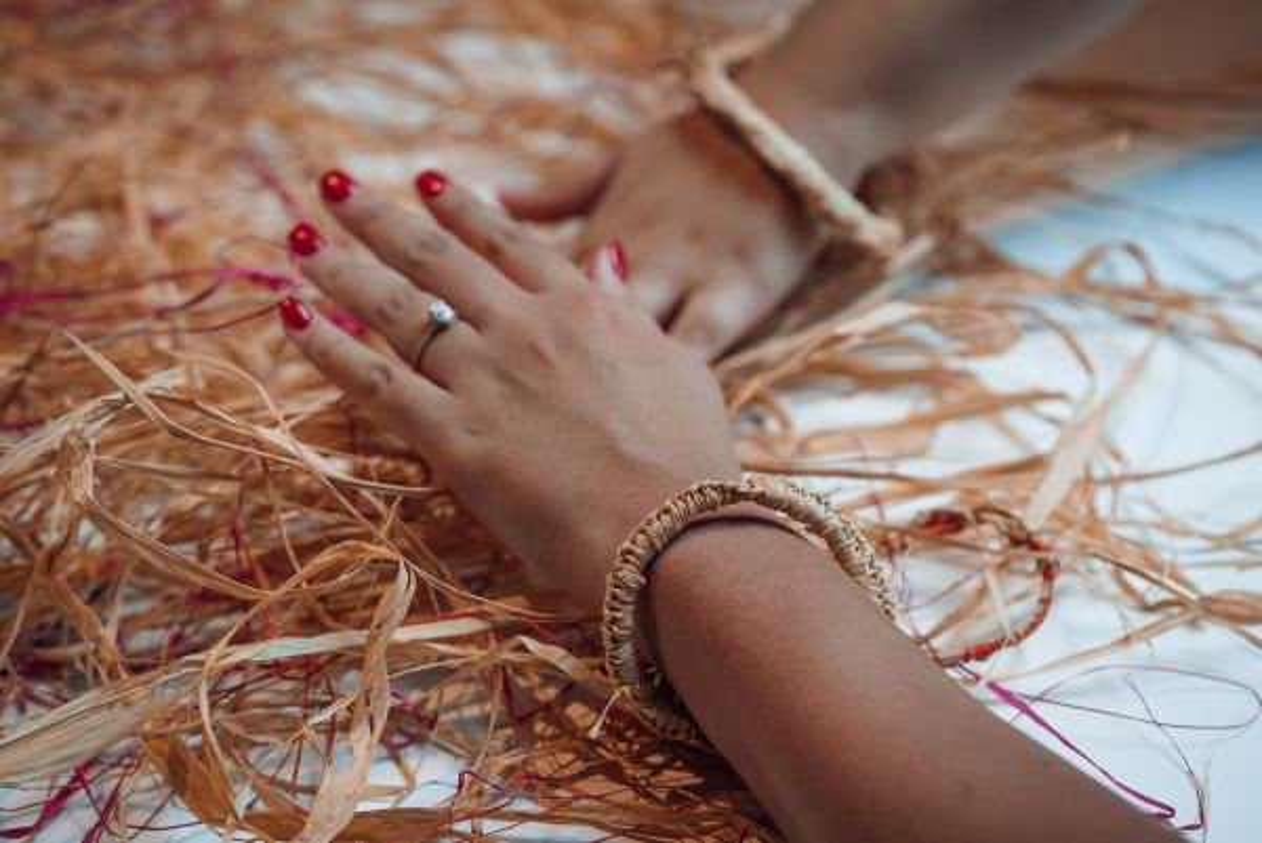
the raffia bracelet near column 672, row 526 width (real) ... 7.2 centimeters
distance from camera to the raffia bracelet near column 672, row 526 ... 50.7 centimeters
